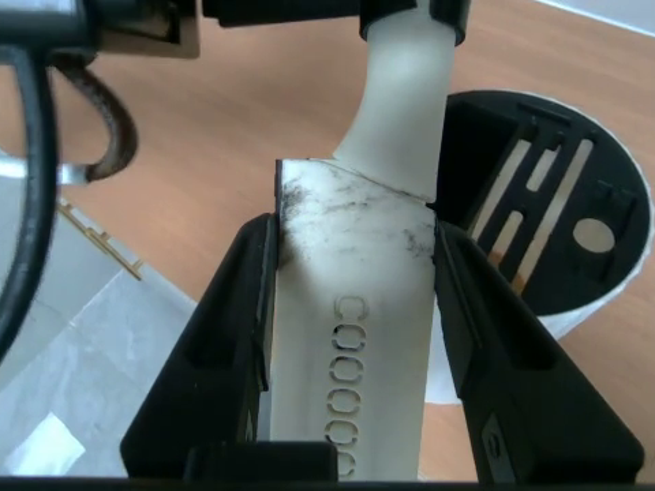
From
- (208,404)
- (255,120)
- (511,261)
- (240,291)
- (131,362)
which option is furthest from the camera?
(131,362)

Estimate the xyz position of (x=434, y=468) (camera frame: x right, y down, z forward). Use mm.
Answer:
(83, 174, 347)

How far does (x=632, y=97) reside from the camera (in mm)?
536

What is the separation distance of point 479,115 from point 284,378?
205mm

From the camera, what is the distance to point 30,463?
3.738 feet

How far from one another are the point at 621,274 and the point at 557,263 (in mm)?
28

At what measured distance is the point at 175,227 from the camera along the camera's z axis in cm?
48.3

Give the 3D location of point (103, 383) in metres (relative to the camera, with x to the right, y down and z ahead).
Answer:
(-0.636, 0.391, 1.241)

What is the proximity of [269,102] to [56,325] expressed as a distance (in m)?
1.043

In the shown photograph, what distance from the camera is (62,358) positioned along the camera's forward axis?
1290 millimetres

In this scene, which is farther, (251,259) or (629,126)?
(629,126)

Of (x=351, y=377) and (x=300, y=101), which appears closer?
(x=351, y=377)

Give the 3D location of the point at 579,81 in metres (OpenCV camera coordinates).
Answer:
(0.316, -0.208, 0.560)

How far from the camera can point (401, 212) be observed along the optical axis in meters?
0.123

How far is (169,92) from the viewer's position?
0.603 m

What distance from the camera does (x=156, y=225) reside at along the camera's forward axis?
0.486 metres

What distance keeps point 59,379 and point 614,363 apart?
54.26 inches

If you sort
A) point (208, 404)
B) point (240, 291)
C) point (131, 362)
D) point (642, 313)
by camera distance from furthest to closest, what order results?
point (131, 362) → point (642, 313) → point (240, 291) → point (208, 404)

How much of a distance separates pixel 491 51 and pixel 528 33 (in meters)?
0.066

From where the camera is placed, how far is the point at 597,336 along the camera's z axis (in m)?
0.391

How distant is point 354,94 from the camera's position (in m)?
0.567

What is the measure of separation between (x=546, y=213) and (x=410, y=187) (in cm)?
13.8

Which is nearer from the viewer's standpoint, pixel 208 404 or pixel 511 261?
pixel 208 404
